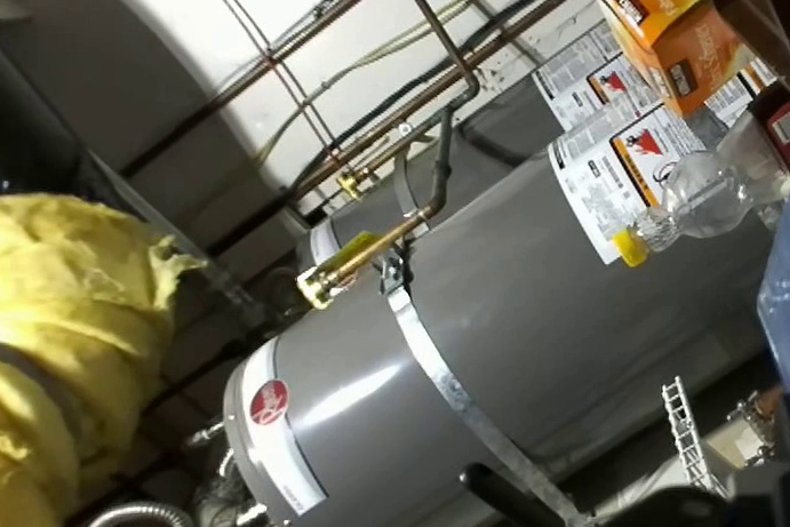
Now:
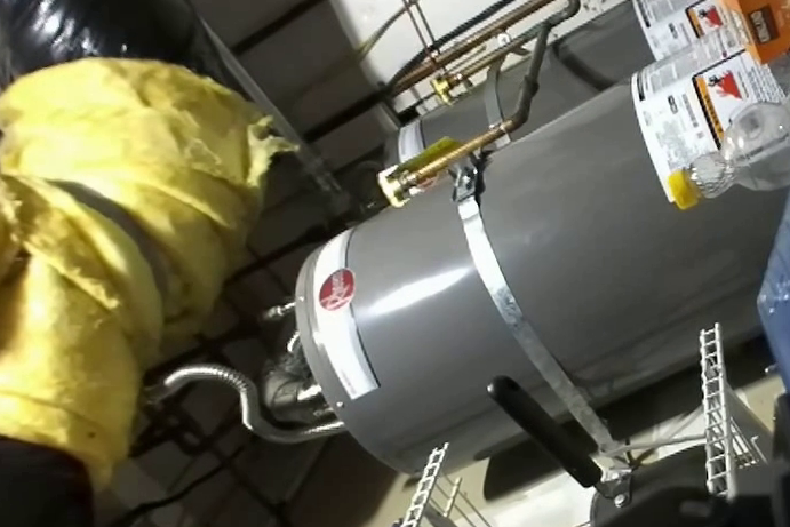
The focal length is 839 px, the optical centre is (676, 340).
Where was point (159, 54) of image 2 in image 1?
[44, 186]
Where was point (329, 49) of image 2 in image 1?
[224, 161]
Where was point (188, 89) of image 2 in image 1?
[79, 218]
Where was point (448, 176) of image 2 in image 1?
[372, 270]
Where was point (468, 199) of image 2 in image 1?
[397, 290]
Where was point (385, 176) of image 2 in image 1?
[304, 279]
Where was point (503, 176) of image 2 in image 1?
[430, 262]
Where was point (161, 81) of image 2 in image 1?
[50, 214]
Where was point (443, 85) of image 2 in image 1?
[349, 181]
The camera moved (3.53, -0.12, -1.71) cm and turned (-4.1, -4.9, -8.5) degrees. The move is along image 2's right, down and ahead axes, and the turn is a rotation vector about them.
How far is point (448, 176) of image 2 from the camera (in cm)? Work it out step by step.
In image 1: (372, 270)
Lens distortion: small
Without the rotation = (372, 270) rotated by (4.1, 4.9, 8.5) degrees = (466, 173)
Parallax in x = 466 - 448 = 18 px
Pixels from centre = 466 - 676 = -210 px
Depth = (focal length * move right - pixels from centre * move ahead) / parallax = (839 * 3.53 - (-210) * (-1.71)) / 18 = (2961.67 - 359.1) / 18 = 2602.57 / 18 = 144.6 cm
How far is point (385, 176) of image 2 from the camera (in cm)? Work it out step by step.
In image 1: (304, 279)
Lens distortion: small
Without the rotation = (304, 279) rotated by (4.1, 4.9, 8.5) degrees = (401, 173)
Parallax in x = 401 - 385 = 16 px
Pixels from centre = 401 - 676 = -275 px
Depth = (focal length * move right - pixels from centre * move ahead) / parallax = (839 * 3.53 - (-275) * (-1.71)) / 16 = (2961.67 - 470.25) / 16 = 2491.42 / 16 = 155.7 cm
